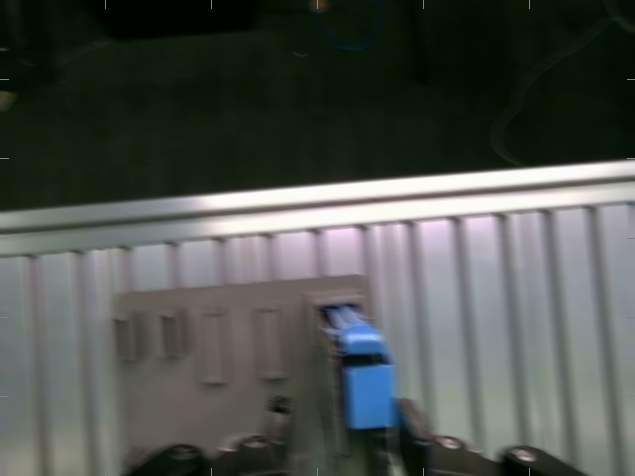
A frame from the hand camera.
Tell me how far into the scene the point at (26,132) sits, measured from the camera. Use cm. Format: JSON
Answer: {"result_cm": 113.2}
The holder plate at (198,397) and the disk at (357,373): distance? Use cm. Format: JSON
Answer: {"result_cm": 19.6}
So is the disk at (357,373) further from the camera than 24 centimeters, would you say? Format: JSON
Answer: {"result": false}
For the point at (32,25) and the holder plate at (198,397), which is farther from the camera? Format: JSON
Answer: {"result": "point at (32,25)"}
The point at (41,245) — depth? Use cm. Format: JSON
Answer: {"result_cm": 32.2}
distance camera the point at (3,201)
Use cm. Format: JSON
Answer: {"result_cm": 111.9}
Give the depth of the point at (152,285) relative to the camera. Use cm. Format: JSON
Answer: {"result_cm": 32.3}
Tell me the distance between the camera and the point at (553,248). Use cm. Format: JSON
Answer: {"result_cm": 33.3}
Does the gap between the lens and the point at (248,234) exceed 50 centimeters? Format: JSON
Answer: {"result": false}
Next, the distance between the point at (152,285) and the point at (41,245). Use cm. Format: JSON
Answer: {"result_cm": 9.8}
